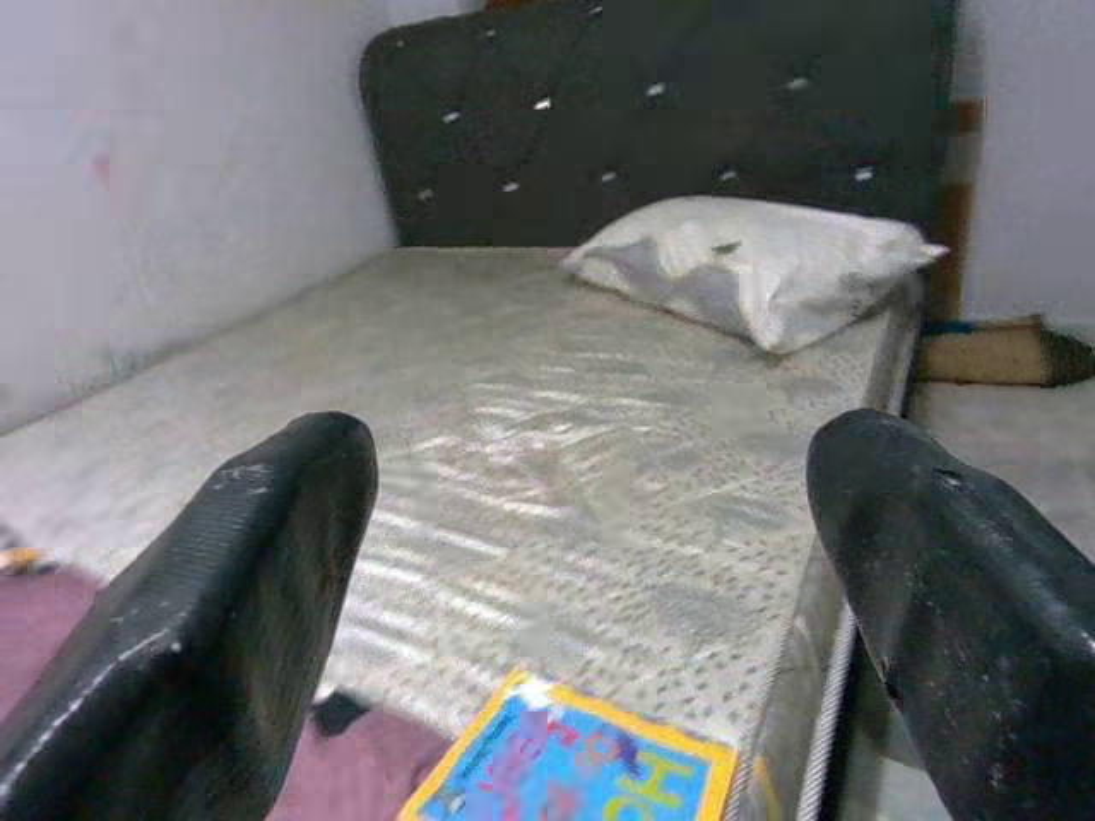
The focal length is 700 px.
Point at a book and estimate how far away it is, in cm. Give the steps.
Position in the image: (575, 767)
Edge pixels: (452, 746), (731, 746)
Size in pixels = 731 - 452 = 279 px
Actual size: about 19.6 cm
Depth = focal length * actual size / size in pixels = 700 * 19.6 / 279 = 49.2 cm
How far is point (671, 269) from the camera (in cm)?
116.2
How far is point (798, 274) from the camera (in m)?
1.005
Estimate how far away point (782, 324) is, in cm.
97.9
